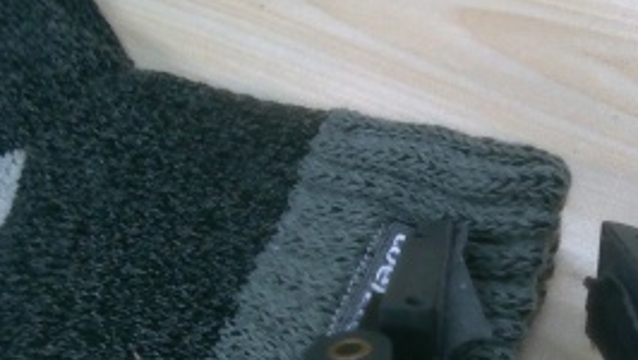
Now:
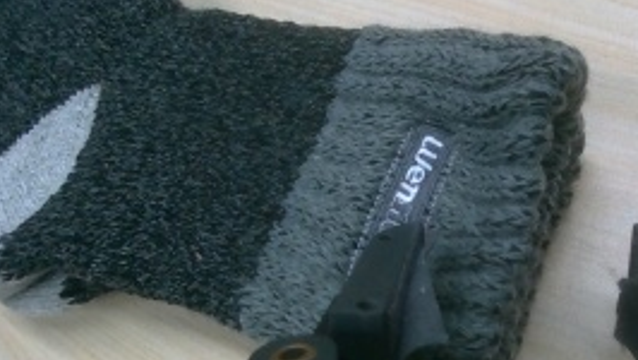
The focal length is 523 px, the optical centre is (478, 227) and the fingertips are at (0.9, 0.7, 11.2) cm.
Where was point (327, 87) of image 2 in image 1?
[289, 172]
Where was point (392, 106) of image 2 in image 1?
[363, 202]
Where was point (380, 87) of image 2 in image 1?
[350, 182]
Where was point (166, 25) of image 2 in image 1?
[105, 86]
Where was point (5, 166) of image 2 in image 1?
out of view
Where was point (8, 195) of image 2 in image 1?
out of view
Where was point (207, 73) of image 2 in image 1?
[152, 145]
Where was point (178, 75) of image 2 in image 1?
[118, 146]
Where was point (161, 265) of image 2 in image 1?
out of view
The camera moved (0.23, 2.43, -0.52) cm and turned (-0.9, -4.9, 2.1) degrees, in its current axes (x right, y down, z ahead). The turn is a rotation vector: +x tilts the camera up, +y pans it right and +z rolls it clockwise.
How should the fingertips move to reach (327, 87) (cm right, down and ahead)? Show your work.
Same point in image 1: (289, 172)
Lens distortion: small
Without the rotation = (289, 172) rotated by (0.9, 4.9, -2.1) degrees = (336, 171)
Parallax in y = 171 - 87 = 84 px
Pixels from centre = 171 - 227 = -56 px
Depth = (focal length · move down - pixels from centre · move ahead) / parallax = (523 · 2.43 - (-56) · (-0.52)) / 84 = (1270.89 - 29.12) / 84 = 1241.77 / 84 = 14.8 cm
Right of the camera = (x - centre x) · depth / focal length = (327 - 478) · 14.8 / 523 = -4.3 cm
Down from the camera = (y - centre y) · depth / focal length = (87 - 227) · 14.8 / 523 = -4.0 cm
From the fingertips = (right, down, depth) - fingertips = (-4.3, -4.0, 14.8) - (0.9, 0.7, 11.2) = (-5.2, -4.7, 3.6) cm
Between the fingers? no
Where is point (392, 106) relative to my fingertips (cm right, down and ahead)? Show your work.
Same point in image 1: (363, 202)
Lens distortion: small
Without the rotation = (363, 202) rotated by (0.9, 4.9, -2.1) degrees = (408, 198)
Parallax in y = 198 - 106 = 92 px
Pixels from centre = 198 - 227 = -29 px
Depth = (focal length · move down - pixels from centre · move ahead) / parallax = (523 · 2.43 - (-29) · (-0.52)) / 92 = (1270.89 - 15.08) / 92 = 1255.81 / 92 = 13.7 cm
Right of the camera = (x - centre x) · depth / focal length = (392 - 478) · 13.7 / 523 = -2.3 cm
Down from the camera = (y - centre y) · depth / focal length = (106 - 227) · 13.7 / 523 = -3.2 cm
From the fingertips = (right, down, depth) - fingertips = (-2.3, -3.2, 13.7) - (0.9, 0.7, 11.2) = (-3.2, -3.9, 2.5) cm
Between the fingers? no
